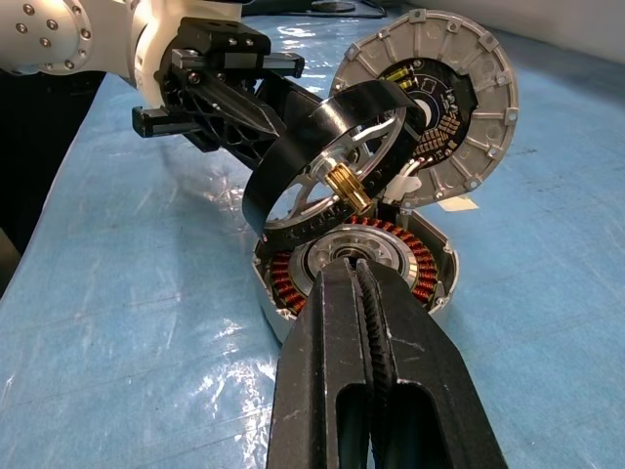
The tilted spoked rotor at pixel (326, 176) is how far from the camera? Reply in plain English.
5.9in from the camera.
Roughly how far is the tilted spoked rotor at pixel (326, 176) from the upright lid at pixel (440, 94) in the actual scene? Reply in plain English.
I'd say 3.1in.
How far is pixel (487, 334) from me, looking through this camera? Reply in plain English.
Pixel (487, 334) sits about 7.3in away.
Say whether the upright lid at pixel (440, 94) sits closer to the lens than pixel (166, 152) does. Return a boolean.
True
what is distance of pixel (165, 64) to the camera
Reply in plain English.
It's about 7.2in away.
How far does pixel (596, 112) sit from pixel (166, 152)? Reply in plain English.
Estimated: 17.4in.
